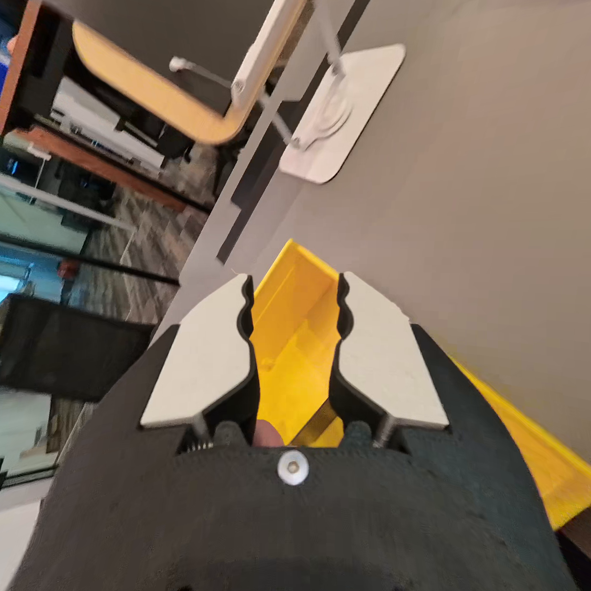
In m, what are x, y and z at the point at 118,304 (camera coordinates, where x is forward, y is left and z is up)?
(3.385, 2.414, -0.128)

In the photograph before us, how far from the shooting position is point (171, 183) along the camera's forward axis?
3097mm

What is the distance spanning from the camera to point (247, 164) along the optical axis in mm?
602

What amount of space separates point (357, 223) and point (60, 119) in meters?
4.059

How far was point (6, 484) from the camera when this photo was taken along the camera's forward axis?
3.662 ft

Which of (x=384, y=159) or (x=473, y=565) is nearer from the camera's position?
(x=473, y=565)

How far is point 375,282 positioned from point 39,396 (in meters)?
6.507

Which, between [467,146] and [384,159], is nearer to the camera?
[467,146]

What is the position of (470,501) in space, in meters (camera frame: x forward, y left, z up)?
(0.047, -0.033, -0.039)

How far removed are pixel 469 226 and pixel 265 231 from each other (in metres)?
0.341

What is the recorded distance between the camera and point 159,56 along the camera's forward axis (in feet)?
1.013

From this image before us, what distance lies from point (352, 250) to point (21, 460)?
5.548m

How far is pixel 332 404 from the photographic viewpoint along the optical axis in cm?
7.7

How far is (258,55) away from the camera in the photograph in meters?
0.285

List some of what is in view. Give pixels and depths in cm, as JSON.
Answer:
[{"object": "grey table", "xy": [464, 223], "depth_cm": 26.8}, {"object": "chair", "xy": [153, 86], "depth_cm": 31.9}, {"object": "empty yellow bin", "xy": [297, 335], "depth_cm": 37.8}]

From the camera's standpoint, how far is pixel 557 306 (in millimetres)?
208

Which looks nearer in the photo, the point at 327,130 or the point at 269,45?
the point at 269,45

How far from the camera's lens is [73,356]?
0.965 m
